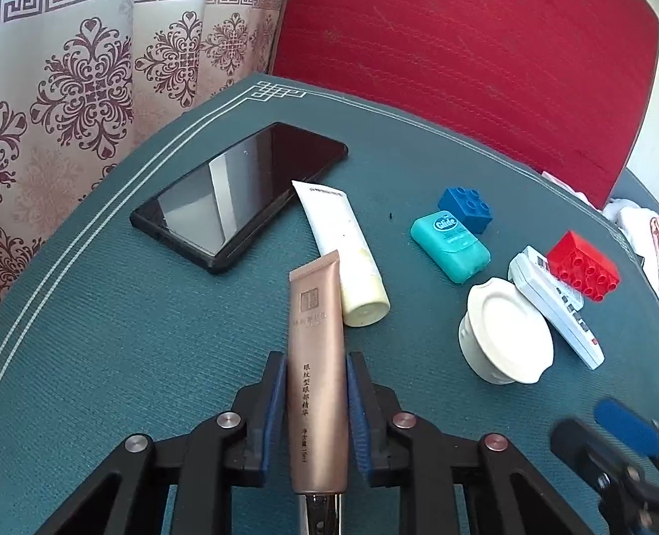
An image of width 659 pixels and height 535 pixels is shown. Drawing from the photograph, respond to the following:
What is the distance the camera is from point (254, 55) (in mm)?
640

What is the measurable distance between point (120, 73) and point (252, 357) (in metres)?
0.28

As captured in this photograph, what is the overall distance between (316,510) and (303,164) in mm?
206

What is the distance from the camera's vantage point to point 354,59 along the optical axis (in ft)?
2.90

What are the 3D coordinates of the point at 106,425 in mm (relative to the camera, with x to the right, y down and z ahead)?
(-88, 62, 87)

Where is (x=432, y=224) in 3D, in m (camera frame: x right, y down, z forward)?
(0.067, -0.028, 0.191)

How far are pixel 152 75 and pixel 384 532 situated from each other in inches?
19.23

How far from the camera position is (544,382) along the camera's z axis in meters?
0.15

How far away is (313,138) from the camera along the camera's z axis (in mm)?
245

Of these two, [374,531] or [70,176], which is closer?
[374,531]

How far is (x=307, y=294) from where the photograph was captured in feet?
0.44

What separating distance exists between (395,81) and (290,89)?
732 mm

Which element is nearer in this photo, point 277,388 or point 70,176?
point 277,388

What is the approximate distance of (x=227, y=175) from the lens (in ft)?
0.62

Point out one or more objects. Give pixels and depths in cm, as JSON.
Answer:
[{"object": "black phone", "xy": [238, 200], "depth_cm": 17.5}, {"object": "teal table mat", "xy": [118, 330], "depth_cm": 11.6}, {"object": "cream tube", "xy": [343, 255], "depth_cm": 14.7}, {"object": "teal floss box", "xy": [450, 248], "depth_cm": 18.1}, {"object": "bronze tube", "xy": [318, 375], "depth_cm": 10.8}]

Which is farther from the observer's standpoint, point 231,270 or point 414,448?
point 231,270

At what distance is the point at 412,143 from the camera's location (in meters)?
0.33

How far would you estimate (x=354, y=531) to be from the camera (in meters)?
0.08
